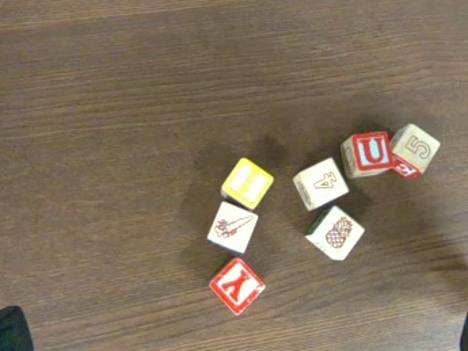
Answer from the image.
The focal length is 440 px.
Q1. How much more forward travel do the fingers need to be level with the yellow-faced cube at column 250, row 179? Roughly is fine. Tell me briefly.
A1. 23 cm forward.

